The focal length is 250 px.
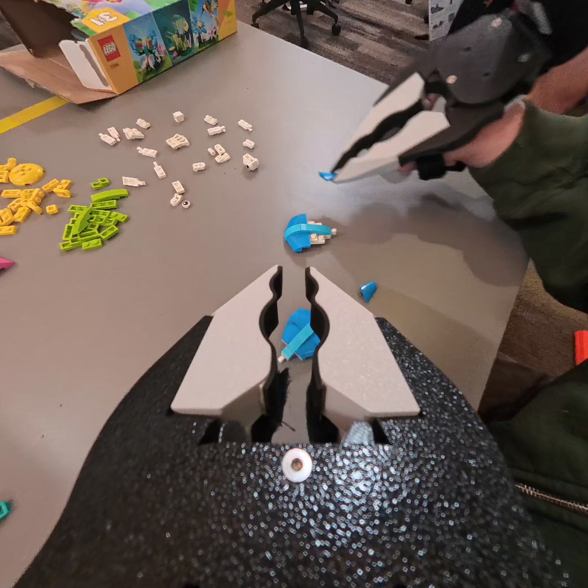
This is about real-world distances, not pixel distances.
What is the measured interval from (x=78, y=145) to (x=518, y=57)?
430mm

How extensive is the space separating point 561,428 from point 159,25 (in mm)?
626

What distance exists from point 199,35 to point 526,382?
0.686m

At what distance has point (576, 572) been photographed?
5.54 inches

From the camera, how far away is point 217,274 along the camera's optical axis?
235 millimetres

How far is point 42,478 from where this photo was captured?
163 mm

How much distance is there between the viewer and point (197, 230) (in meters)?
0.255

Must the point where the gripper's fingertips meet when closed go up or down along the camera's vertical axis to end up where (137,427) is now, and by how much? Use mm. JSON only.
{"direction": "down", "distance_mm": 47}

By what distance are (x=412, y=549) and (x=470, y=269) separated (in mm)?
278

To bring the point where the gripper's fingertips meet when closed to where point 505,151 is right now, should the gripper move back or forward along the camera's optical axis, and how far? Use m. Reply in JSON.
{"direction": "forward", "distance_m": 0.070}

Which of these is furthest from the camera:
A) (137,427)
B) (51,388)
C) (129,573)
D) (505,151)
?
(505,151)

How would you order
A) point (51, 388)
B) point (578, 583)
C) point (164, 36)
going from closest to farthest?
point (578, 583) → point (51, 388) → point (164, 36)

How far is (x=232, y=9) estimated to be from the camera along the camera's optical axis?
1.341 ft

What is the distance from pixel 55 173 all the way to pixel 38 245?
0.323 ft

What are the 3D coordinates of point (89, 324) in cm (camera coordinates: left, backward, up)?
(17.2, -20.7, -2.5)

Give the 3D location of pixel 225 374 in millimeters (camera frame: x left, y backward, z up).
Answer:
(20, -73, -24)

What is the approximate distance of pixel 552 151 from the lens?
212 mm

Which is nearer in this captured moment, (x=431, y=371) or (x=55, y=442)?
(x=431, y=371)

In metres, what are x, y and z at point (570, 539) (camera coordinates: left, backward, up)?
(-0.169, -0.151, -0.150)

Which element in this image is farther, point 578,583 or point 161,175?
point 161,175

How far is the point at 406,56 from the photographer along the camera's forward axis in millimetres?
1840

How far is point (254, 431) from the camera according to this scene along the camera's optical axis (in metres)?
0.182

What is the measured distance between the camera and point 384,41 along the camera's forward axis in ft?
6.289

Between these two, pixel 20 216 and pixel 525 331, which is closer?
pixel 20 216

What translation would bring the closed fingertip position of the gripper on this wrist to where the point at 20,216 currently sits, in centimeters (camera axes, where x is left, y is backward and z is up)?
(26.8, -9.0, 6.0)

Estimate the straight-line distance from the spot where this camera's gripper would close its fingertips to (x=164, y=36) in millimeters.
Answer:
437

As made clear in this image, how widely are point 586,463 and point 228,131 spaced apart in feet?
1.508
